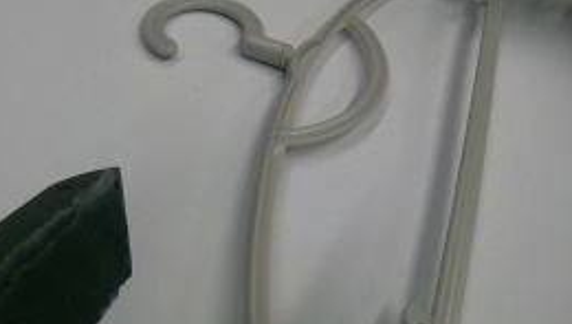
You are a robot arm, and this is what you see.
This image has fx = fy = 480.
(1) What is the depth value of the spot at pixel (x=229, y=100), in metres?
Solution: about 0.242m
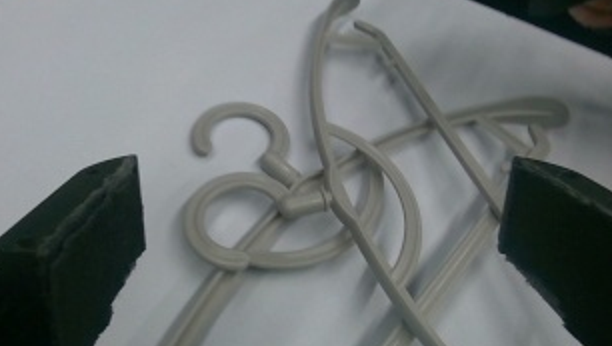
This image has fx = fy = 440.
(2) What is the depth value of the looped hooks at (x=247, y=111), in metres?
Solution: about 0.309m
